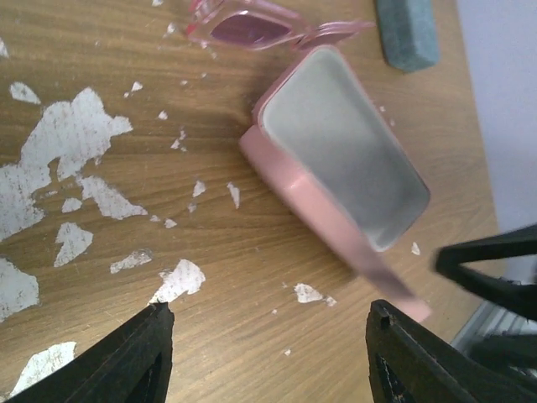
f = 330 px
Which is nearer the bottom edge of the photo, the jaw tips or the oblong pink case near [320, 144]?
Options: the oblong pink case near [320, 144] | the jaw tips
the jaw tips
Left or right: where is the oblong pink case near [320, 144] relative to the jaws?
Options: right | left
right
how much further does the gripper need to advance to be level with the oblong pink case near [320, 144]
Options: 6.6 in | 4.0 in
6.6 in
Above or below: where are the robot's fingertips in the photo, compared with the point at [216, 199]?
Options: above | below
below
